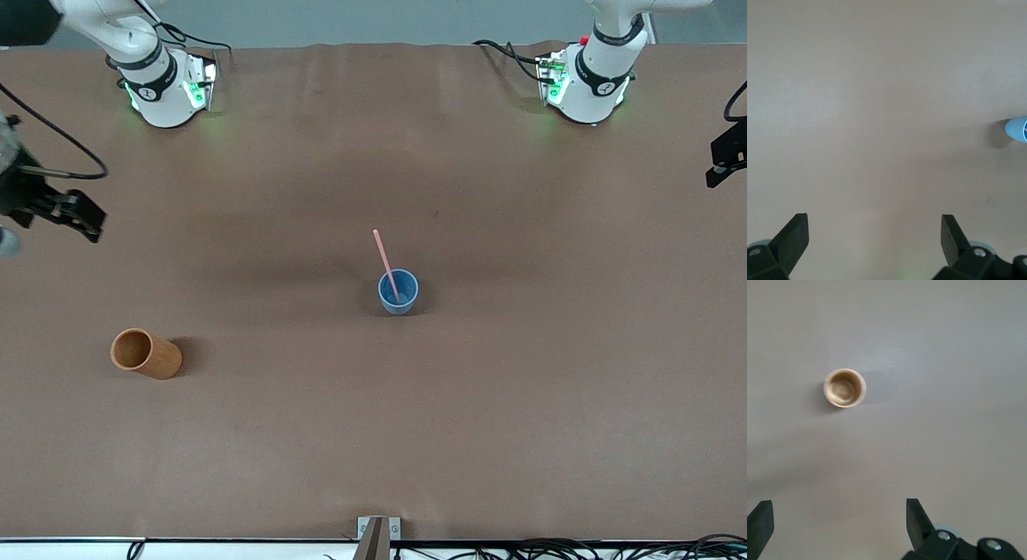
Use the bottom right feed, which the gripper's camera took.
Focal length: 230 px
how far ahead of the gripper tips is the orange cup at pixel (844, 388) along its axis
42 centimeters.
